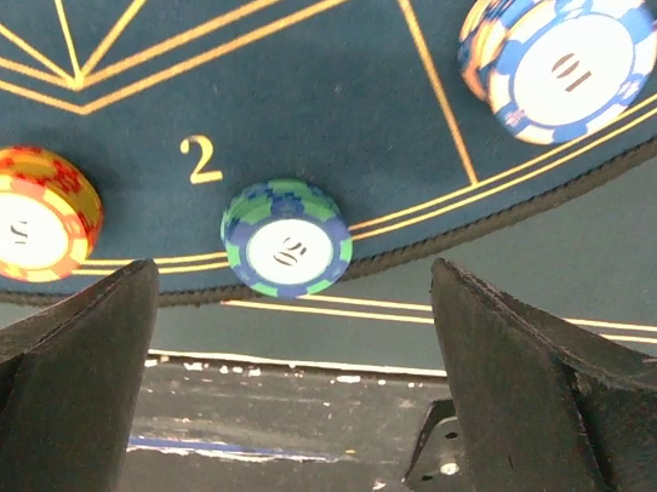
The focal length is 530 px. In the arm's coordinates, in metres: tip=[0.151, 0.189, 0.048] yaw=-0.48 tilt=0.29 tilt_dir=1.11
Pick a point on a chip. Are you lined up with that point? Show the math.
Chip: at (286, 238)
Where the gripper would land: (292, 255)
Gap right in the image ≈ -0.002 m
Gap up in the image ≈ 0.007 m
Image right, in the arm's axes = (cos(yaw), sin(yaw)) = (cos(-0.48), sin(-0.48)) = (0.887, -0.462)
Image up, in the arm's axes = (-sin(yaw), cos(yaw)) = (0.462, 0.887)
Move = gap right × image right + gap up × image up = -0.002 × (0.887, -0.462) + 0.007 × (0.462, 0.887) = (0.001, 0.007) m
Target = tip + move = (0.151, 0.189) + (0.001, 0.007) = (0.152, 0.196) m
Length of the move = √(0.001² + 0.007²) = 0.007 m
Lined up (within 0.02 m)? 0.007 < 0.02, so yes
